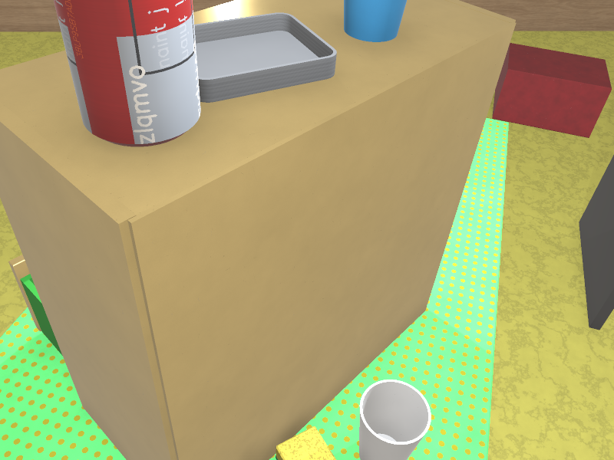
The tray at <259, 51> sits 477 millimeters from the camera.
The cup at <391, 420> lies at roughly 696 millimeters from the camera.
Taking depth into account, the cup at <391, 420> and the surface at <437, 393> are 104 millimeters apart.
In the real scene, the surface at <97, 399> and the tray at <259, 51> are separated by 418 millimeters, point to point.
Looking at the surface at <437, 393> and the surface at <135, 290>, the camera sits closer to the surface at <135, 290>.
The depth of the surface at <379, 336> exceeds that of the surface at <261, 168> by 391 millimeters.
